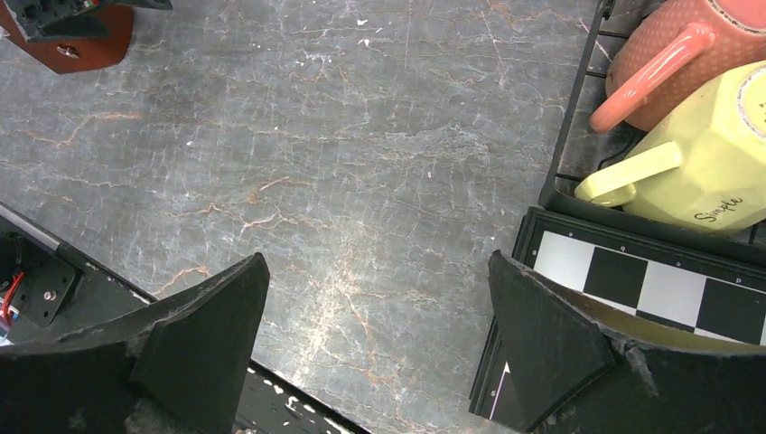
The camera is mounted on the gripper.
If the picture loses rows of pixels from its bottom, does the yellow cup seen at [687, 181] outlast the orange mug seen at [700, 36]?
no
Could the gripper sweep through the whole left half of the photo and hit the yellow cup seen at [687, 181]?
no
